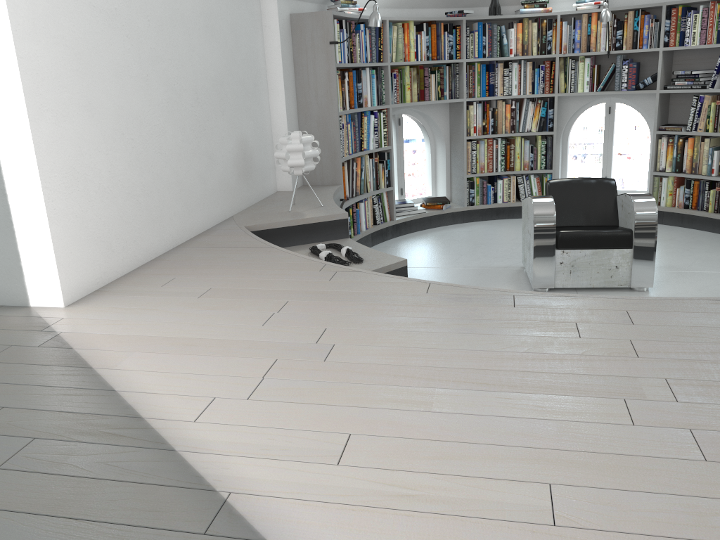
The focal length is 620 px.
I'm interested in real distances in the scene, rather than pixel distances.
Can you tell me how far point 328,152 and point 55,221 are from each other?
2862mm

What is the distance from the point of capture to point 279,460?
1.47m

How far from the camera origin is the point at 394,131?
15.5 meters

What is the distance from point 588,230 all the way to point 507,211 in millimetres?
2323

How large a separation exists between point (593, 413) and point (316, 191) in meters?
3.57

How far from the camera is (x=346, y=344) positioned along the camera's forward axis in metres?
2.09

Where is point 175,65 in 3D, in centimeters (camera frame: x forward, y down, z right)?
(345, -103, -102)

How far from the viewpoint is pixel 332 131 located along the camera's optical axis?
5078 mm

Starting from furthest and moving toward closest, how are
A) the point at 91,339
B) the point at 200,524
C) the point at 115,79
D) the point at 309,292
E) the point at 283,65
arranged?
the point at 283,65, the point at 115,79, the point at 309,292, the point at 91,339, the point at 200,524

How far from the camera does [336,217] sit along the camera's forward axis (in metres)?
4.09

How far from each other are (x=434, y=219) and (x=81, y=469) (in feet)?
17.1

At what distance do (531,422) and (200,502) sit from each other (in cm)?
81

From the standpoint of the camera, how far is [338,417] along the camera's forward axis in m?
1.64

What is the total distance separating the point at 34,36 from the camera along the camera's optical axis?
2416 millimetres

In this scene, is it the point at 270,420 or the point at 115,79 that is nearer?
the point at 270,420

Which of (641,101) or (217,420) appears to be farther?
(641,101)

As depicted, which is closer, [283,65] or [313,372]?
[313,372]

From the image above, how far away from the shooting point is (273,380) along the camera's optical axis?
1.87 m

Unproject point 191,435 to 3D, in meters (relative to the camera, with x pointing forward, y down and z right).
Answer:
(1.60, 0.47, -0.43)

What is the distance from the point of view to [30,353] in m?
2.16

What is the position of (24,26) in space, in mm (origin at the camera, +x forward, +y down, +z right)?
(2361, -852, -1272)

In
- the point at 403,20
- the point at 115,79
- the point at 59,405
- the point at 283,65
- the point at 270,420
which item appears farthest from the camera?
the point at 403,20

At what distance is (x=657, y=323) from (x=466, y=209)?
14.8ft
